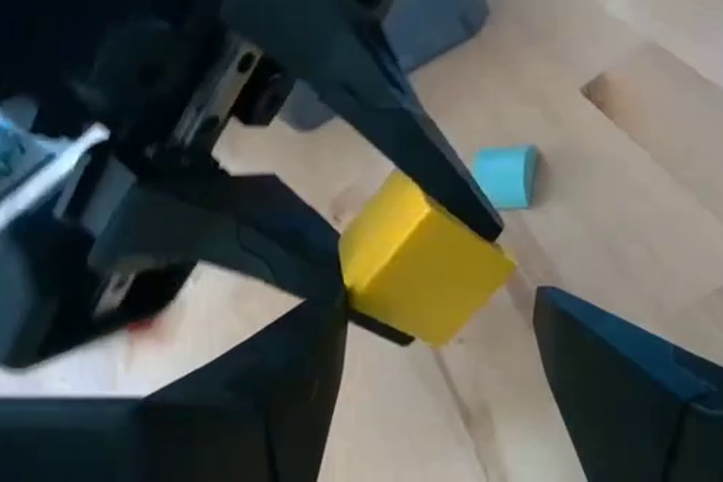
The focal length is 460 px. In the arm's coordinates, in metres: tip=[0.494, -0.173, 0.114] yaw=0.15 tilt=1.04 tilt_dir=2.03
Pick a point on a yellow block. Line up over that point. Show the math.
Yellow block: pixel (423, 270)
Where the gripper would land: (446, 311)
Offset right in the picture ≈ 0.000 m
Offset up in the picture ≈ 0.004 m
Picture right, in the arm's axes = (cos(yaw), sin(yaw)) = (cos(0.15), sin(0.15)) = (0.989, 0.149)
Picture up, in the arm's axes = (-sin(yaw), cos(yaw)) = (-0.149, 0.989)
Move = offset right × picture right + offset up × picture up = 0.000 × (0.989, 0.149) + 0.004 × (-0.149, 0.989) = (-0.001, 0.004) m
Target = tip + move = (0.494, -0.173) + (-0.001, 0.004) = (0.493, -0.169) m
Length of the move = √((-0.001)² + 0.004²) = 0.004 m
Lined up before the move (within 0.02 m)? 0.004 < 0.02, so yes
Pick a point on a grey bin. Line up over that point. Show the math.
Grey bin: pixel (439, 10)
Where the gripper would land: (446, 311)
Offset right in the picture ≈ -0.020 m
Offset up in the picture ≈ 0.252 m
Picture right, in the arm's axes = (cos(yaw), sin(yaw)) = (cos(0.15), sin(0.15)) = (0.989, 0.149)
Picture up, in the arm's axes = (-sin(yaw), cos(yaw)) = (-0.149, 0.989)
Move = offset right × picture right + offset up × picture up = -0.020 × (0.989, 0.149) + 0.252 × (-0.149, 0.989) = (-0.057, 0.246) m
Target = tip + move = (0.494, -0.173) + (-0.057, 0.246) = (0.437, 0.073) m
Length of the move = √((-0.057)² + 0.246²) = 0.253 m
Lined up before the move (within 0.02 m)? 0.253 ≥ 0.02, so no
